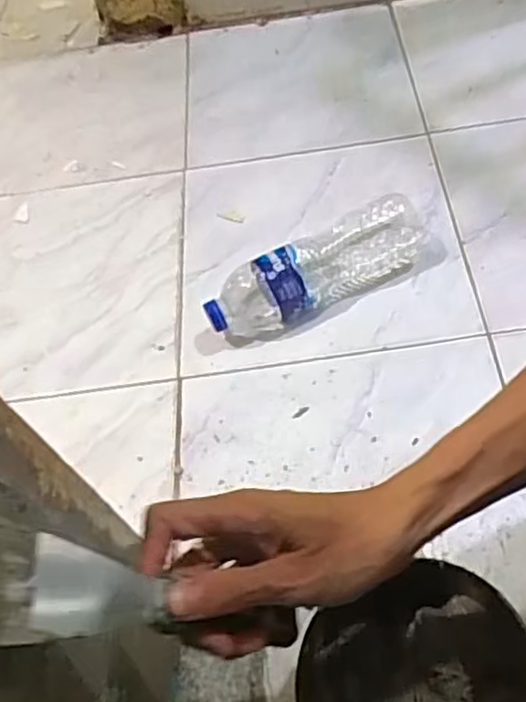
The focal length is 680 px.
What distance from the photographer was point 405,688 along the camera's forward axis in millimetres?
475

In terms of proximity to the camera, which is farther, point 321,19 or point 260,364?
point 321,19

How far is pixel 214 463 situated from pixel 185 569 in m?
0.255

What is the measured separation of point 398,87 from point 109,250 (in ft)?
1.353

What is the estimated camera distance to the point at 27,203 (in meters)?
0.832

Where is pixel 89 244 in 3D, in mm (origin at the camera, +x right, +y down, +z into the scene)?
(-191, -119, 781)

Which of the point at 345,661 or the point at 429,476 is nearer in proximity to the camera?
the point at 429,476

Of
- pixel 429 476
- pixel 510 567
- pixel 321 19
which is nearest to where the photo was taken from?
pixel 429 476

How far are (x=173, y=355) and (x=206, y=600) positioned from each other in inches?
15.07

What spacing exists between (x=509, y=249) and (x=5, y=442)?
0.539 meters

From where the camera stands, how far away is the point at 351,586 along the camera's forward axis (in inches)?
12.73

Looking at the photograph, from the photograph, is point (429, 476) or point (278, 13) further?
point (278, 13)

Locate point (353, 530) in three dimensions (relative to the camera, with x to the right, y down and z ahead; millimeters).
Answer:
(45, 87, 331)

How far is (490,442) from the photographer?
1.136 feet

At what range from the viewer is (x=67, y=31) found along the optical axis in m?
1.049

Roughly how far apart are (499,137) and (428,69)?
0.157m

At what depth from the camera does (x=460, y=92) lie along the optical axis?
82.5 cm

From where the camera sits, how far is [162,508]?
34.1 centimetres

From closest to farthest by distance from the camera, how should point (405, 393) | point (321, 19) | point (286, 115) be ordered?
point (405, 393), point (286, 115), point (321, 19)

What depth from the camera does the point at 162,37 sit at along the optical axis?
0.994 m

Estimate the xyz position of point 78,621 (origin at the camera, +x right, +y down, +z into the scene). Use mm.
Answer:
(-74, 110, 290)

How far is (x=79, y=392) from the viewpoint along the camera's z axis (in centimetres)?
67.3

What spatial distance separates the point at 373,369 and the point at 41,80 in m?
0.656
